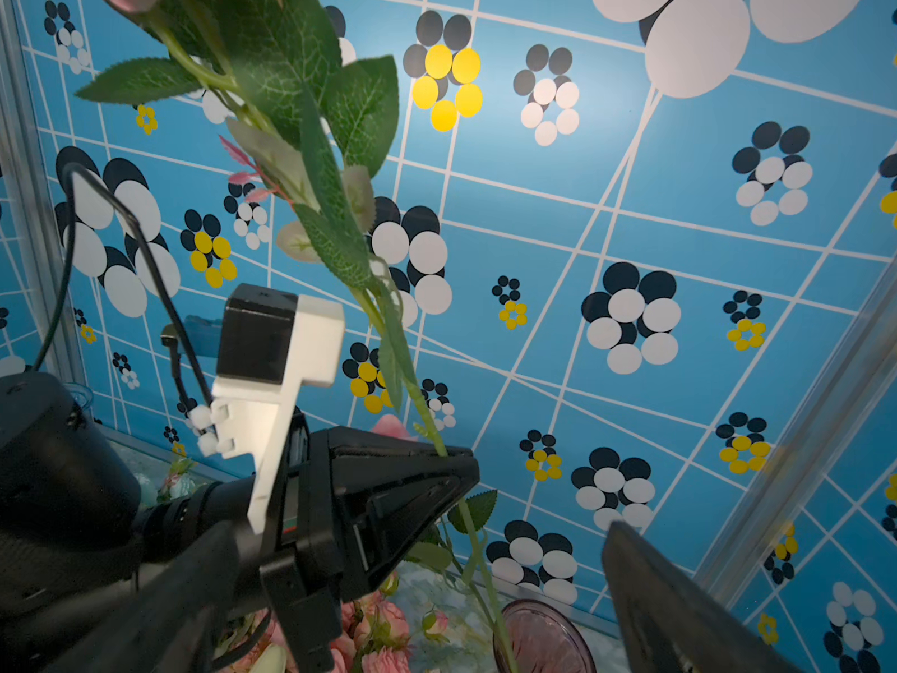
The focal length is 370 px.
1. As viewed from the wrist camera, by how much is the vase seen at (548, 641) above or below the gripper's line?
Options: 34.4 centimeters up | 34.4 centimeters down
34.4 centimeters down
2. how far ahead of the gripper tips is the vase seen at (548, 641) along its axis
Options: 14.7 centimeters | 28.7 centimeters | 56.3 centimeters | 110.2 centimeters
14.7 centimeters
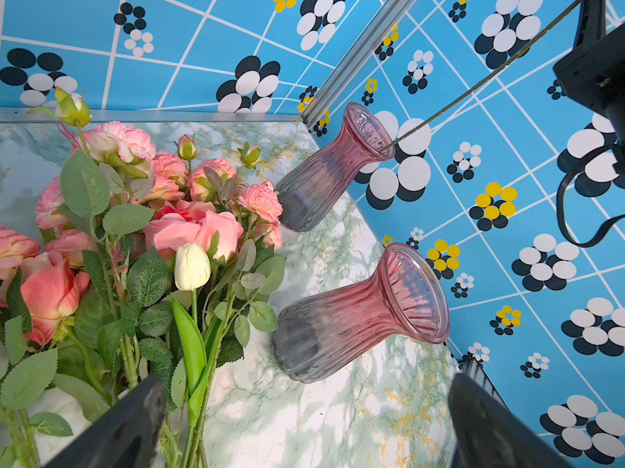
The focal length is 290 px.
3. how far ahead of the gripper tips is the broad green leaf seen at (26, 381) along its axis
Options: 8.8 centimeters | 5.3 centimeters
8.8 centimeters
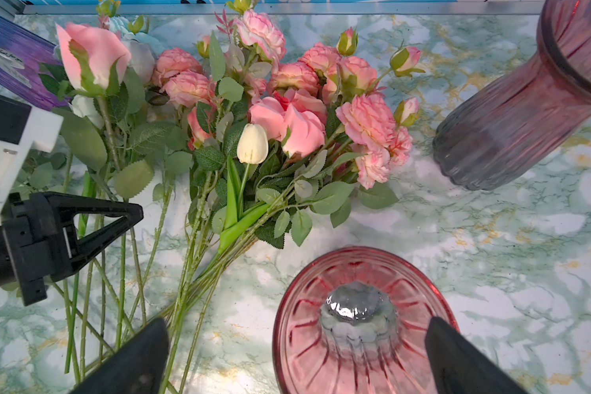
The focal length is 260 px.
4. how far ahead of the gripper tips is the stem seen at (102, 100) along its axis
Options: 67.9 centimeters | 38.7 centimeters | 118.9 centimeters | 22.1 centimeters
22.1 centimeters
